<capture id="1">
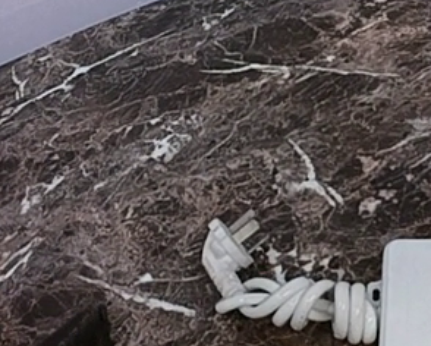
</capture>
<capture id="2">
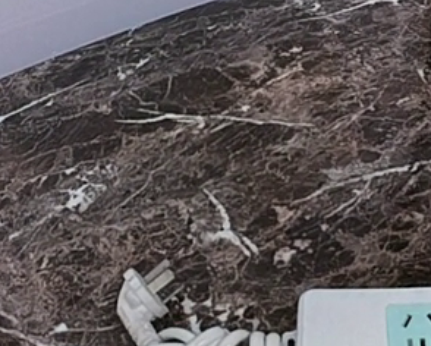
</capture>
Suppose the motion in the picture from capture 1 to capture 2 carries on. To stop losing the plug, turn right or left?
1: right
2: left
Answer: 2
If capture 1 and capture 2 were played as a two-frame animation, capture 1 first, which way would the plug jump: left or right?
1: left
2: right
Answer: 1
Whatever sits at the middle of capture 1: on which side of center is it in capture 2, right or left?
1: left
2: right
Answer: 1
